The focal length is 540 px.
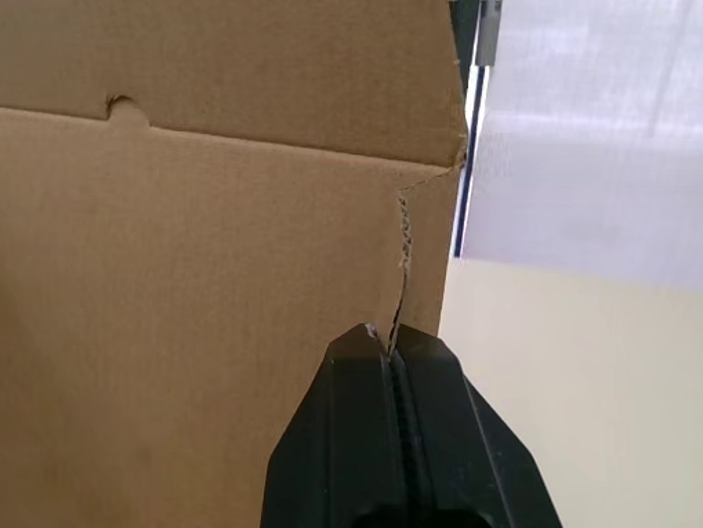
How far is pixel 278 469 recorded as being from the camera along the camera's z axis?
0.207 feet

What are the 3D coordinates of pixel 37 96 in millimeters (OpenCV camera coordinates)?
(-78, -42, 133)

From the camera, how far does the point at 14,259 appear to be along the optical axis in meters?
0.153

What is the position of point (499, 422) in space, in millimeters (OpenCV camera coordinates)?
(19, 20, 68)

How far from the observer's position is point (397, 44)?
0.094 m

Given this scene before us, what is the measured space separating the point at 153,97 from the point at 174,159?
1.4 cm

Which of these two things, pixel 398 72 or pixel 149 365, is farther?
pixel 149 365

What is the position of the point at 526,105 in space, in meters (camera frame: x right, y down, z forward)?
(0.206, -0.186, 0.648)

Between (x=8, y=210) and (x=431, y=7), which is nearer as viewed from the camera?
(x=431, y=7)

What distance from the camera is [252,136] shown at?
0.113 metres

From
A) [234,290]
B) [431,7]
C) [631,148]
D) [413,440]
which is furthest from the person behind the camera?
[631,148]

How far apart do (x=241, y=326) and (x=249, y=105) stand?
49mm

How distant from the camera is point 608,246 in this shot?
683 mm

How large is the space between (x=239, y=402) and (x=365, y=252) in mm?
49

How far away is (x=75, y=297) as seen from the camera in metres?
0.144

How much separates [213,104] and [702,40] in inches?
25.37

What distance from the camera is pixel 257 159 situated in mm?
113

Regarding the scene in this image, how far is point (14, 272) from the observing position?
154mm

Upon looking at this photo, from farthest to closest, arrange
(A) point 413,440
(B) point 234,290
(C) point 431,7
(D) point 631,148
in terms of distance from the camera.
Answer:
(D) point 631,148 > (B) point 234,290 > (C) point 431,7 > (A) point 413,440

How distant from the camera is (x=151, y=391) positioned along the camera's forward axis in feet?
0.448

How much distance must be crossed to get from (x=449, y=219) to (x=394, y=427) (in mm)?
44

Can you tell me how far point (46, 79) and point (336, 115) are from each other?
7.7cm

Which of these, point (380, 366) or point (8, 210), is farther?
point (8, 210)
